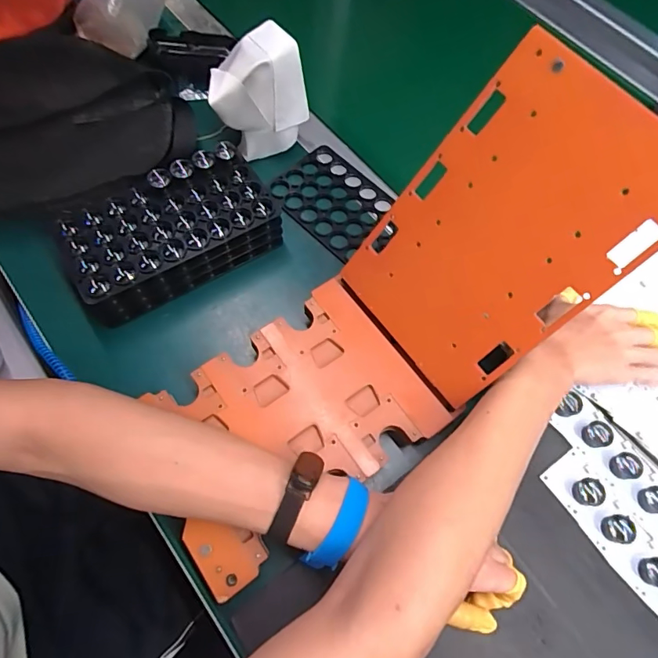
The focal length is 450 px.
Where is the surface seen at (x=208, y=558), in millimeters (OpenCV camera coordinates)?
(-89, 171, 338)

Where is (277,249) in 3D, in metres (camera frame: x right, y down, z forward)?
(-0.055, -0.086, 0.491)

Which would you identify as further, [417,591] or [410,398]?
[410,398]

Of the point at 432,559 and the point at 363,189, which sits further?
the point at 363,189

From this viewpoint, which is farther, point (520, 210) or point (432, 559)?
point (520, 210)

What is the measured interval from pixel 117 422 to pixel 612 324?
0.424 m

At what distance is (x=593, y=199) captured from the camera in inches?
11.77

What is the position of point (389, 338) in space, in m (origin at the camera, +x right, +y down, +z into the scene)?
(0.055, 0.008, 0.415)

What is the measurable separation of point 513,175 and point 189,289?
0.314m

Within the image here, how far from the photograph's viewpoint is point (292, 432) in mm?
381

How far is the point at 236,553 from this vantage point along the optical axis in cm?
34.1

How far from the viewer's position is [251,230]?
1.438ft

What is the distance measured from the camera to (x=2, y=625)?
1.513ft

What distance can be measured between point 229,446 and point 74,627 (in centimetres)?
33.7

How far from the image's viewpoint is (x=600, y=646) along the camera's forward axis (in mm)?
352

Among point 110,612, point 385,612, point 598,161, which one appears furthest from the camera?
point 110,612

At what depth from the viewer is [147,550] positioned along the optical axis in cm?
54.8

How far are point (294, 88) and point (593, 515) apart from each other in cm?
49.6

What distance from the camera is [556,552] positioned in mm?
380

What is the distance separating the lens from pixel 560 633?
14.00 inches

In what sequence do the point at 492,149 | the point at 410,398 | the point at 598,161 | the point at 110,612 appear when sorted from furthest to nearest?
the point at 110,612
the point at 410,398
the point at 492,149
the point at 598,161

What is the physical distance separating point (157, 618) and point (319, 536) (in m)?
0.312
